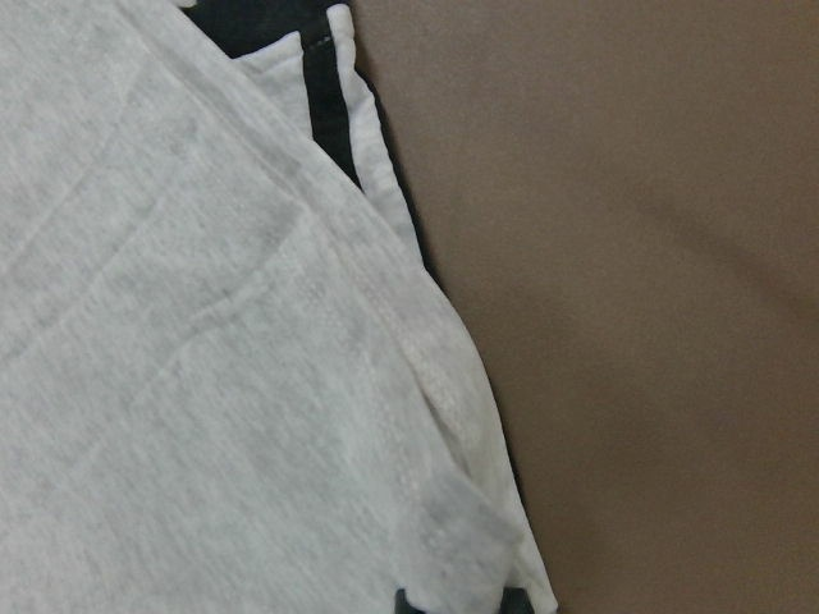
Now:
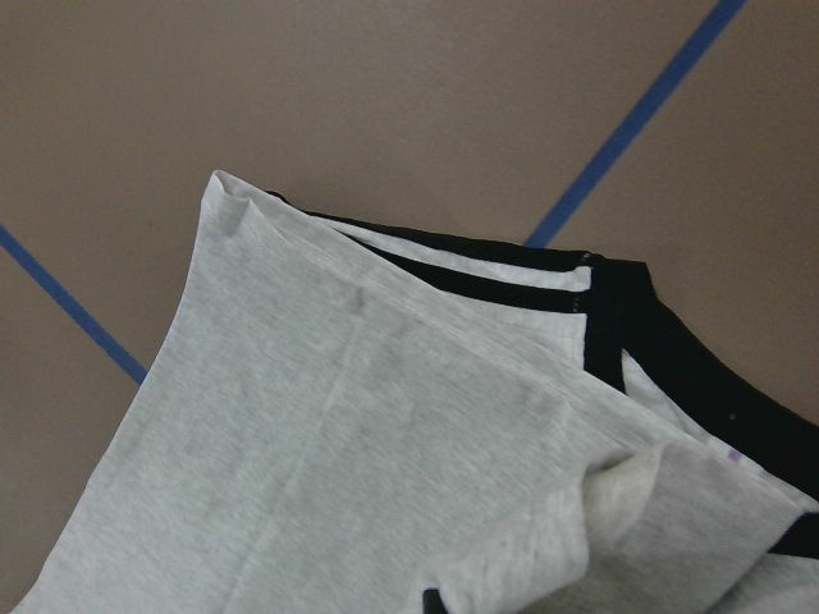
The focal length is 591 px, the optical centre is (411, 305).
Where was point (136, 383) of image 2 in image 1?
out of view
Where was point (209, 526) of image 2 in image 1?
out of view
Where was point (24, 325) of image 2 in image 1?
out of view
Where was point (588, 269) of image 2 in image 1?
out of view
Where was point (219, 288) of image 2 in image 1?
out of view
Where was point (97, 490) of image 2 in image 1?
out of view
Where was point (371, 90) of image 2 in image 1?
out of view
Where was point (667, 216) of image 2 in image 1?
out of view
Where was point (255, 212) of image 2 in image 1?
out of view
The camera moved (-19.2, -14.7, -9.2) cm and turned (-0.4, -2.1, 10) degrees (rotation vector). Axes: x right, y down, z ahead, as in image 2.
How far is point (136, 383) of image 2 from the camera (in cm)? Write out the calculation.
Match in image 1: out of view, so can't triangulate
Depth ≈ 35.3 cm
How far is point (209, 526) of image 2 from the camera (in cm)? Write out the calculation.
Match in image 1: out of view, so can't triangulate
Depth ≈ 33.8 cm
